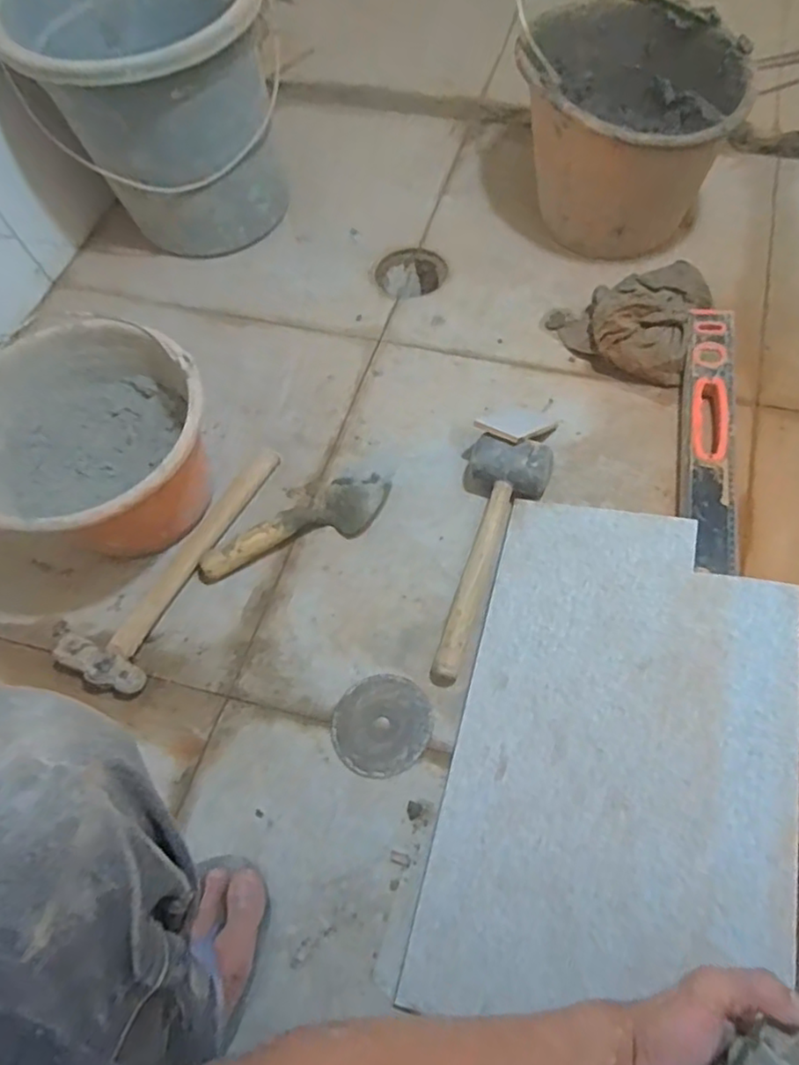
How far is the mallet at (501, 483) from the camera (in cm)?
70.0
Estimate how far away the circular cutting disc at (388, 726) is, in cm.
65.3
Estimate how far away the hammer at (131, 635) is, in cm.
72.6
